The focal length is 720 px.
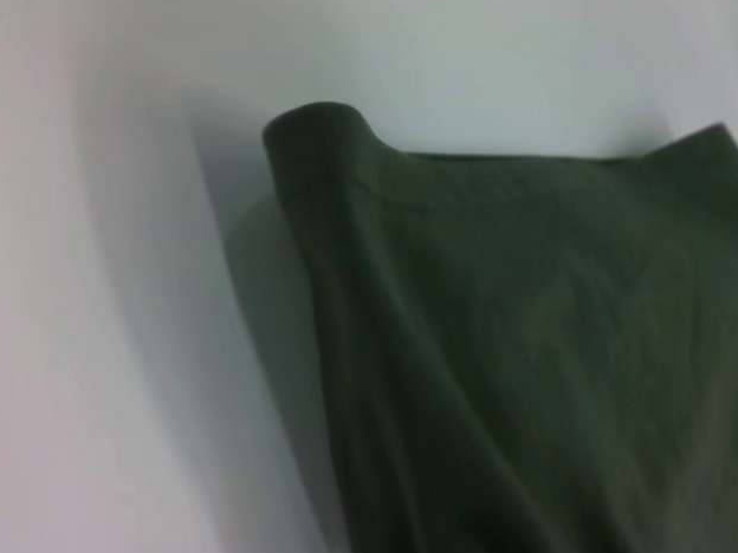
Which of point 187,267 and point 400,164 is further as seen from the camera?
point 400,164

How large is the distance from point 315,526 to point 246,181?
0.095 meters

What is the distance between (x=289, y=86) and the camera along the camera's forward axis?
8.55 inches

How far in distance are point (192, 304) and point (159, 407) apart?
2.7 cm

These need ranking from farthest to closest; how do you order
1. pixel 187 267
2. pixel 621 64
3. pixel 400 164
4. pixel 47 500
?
pixel 621 64 → pixel 400 164 → pixel 187 267 → pixel 47 500

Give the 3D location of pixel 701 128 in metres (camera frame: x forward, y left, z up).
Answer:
(0.370, -0.168, 0.075)

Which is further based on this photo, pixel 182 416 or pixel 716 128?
pixel 716 128

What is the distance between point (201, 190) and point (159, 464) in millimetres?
71

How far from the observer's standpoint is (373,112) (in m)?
0.236

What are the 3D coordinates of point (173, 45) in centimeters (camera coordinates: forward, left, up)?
(19.6, 5.3, 6.3)

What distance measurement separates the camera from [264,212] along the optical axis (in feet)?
0.663

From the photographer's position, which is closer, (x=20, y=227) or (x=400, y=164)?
(x=20, y=227)

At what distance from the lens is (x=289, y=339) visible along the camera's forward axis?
7.79 inches

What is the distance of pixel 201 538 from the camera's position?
17.2cm

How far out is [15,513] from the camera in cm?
15.0

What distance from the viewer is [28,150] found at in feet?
0.549

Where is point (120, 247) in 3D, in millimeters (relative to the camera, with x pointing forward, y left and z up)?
(175, 60, 7)

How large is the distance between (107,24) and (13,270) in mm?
69

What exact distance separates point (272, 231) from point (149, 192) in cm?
3.5

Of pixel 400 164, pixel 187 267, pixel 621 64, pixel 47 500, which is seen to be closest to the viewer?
pixel 47 500

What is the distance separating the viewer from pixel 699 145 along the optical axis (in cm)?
35.6

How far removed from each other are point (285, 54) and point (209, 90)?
3.1 centimetres

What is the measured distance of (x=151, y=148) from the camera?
186mm
